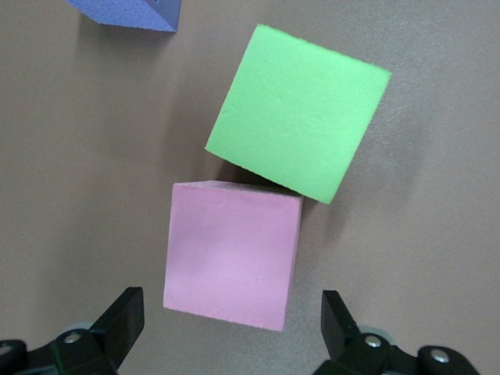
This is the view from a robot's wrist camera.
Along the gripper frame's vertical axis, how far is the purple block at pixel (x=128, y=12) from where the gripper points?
Up by 166 millimetres.

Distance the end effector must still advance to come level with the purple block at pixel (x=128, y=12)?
Approximately 28 millimetres.

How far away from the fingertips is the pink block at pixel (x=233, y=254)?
Approximately 39 millimetres.

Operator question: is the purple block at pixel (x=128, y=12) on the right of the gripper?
No.

